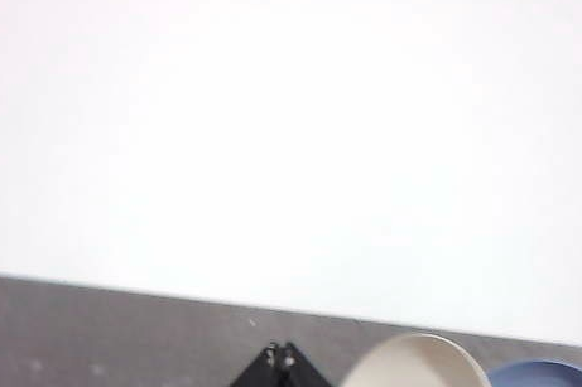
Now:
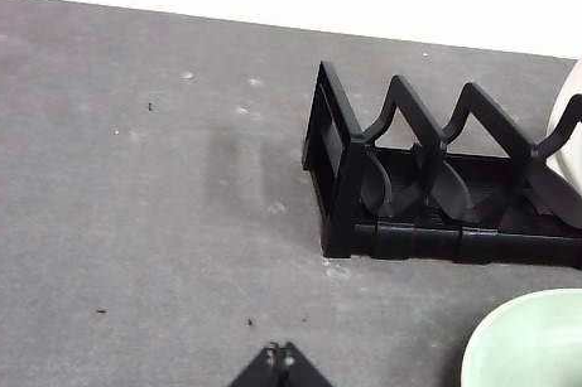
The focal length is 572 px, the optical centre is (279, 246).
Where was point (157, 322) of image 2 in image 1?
out of view
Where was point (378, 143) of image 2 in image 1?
out of view
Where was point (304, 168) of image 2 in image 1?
out of view
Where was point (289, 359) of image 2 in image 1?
on the gripper
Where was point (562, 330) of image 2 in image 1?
out of view
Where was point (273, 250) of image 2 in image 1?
out of view
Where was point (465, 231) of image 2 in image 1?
out of view
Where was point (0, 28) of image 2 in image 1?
out of view
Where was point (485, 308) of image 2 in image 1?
out of view
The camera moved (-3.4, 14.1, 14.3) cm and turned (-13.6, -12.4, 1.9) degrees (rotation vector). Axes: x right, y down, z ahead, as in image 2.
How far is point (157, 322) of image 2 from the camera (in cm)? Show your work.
In image 1: out of view, so can't triangulate
Depth ≈ 27.6 cm
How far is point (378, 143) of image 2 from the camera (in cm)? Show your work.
In image 1: out of view, so can't triangulate
Depth ≈ 47.7 cm
